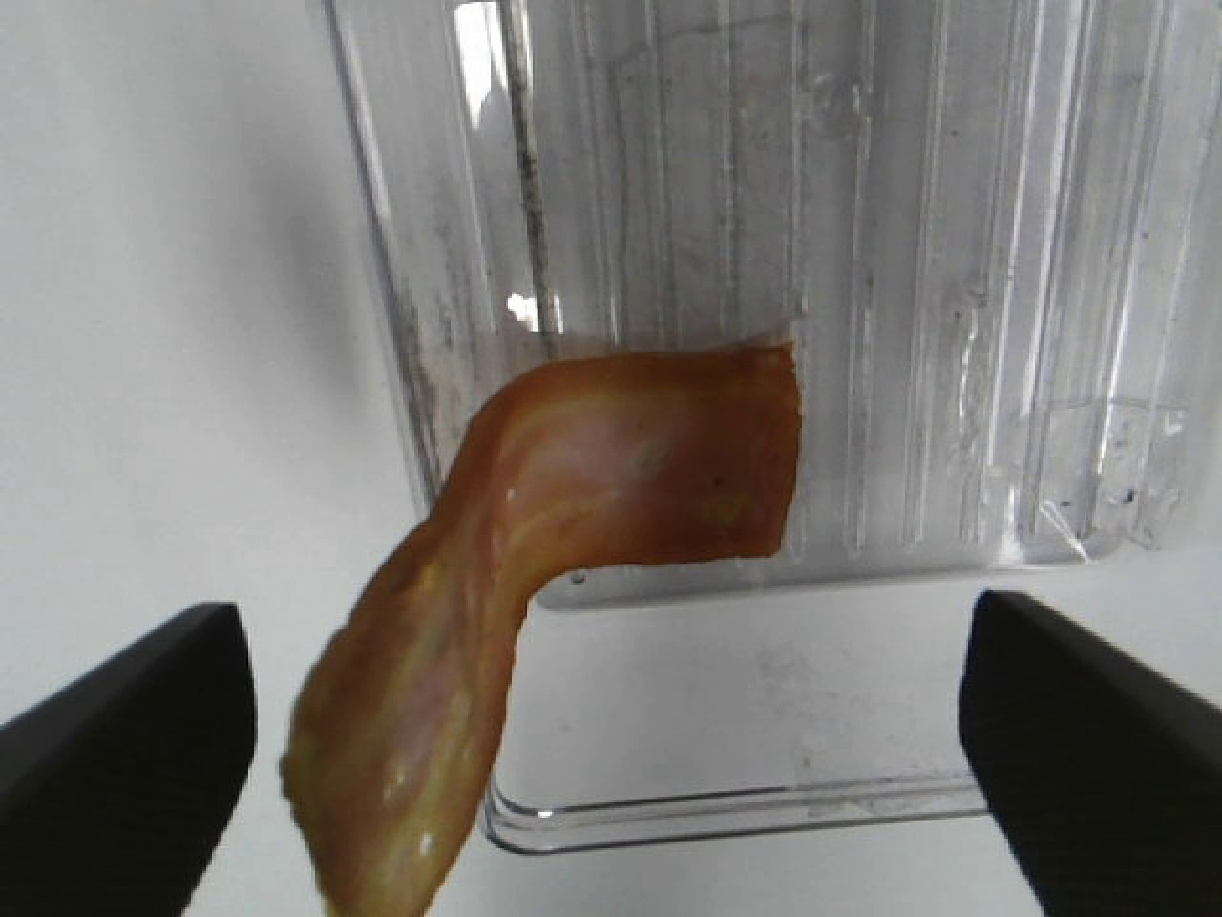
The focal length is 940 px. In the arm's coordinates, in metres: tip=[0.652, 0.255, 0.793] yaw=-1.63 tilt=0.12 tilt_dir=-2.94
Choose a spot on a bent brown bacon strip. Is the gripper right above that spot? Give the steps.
Bent brown bacon strip: pixel (638, 457)
Spot straight below the gripper: (594, 458)
Error right in the image ≈ 0.008 m
Error up in the image ≈ -0.001 m
Image right, in the arm's axes = (cos(yaw), sin(yaw)) = (cos(-1.63), sin(-1.63)) = (-0.059, -0.998)
Image up, in the arm's axes = (-sin(yaw), cos(yaw)) = (0.998, -0.059)
Move = error right * image right + error up * image up = 0.008 * (-0.059, -0.998) + (-0.001) * (0.998, -0.059) = (-0.001, -0.008) m
Target = tip + move = (0.652, 0.255) + (-0.001, -0.008) = (0.651, 0.247) m
Distance to move = sqrt((-0.001)^2 + (-0.008)^2) = 0.008 m
Lined up (within 0.02 m)? 0.008 < 0.02, so yes
